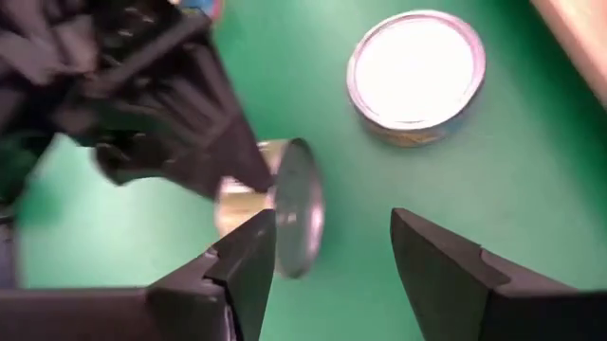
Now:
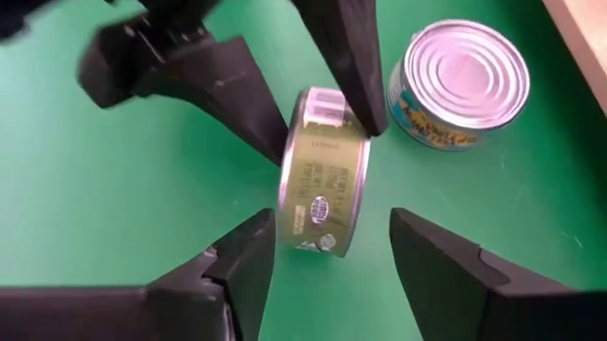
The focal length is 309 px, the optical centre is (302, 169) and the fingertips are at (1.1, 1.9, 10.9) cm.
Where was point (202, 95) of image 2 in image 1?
[168, 174]
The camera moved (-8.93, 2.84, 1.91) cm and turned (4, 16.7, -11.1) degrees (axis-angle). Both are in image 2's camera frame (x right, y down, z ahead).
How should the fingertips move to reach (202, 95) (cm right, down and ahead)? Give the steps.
Same point in image 1: (168, 174)
Lens distortion: small
Without the rotation = (168, 174) rotated by (-4, -16.7, 11.1) degrees = (42, 158)
Shift in x = 42 − 202 = -160 px
Pixels from centre = 42 − 302 = -260 px
Depth = (focal length × move right − pixels from centre × move ahead) / shift = (309 × (-8.93) − (-260) × 1.91) / (-160) = (-2759.37 − (-496.6)) / (-160) = -2262.77 / (-160) = 14.1 cm
Right of the camera = (x − centre x) × depth / focal length = (202 − 302) × 14.1 / 309 = -4.6 cm
Down from the camera = (y − centre y) × depth / focal length = (95 − 169) × 14.1 / 309 = -3.4 cm
Offset = (right, down, depth) − fingertips = (-4.6, -3.4, 14.1) − (1.1, 1.9, 10.9) = (-5.7, -5.3, 3.2) cm
Between the fingers? no
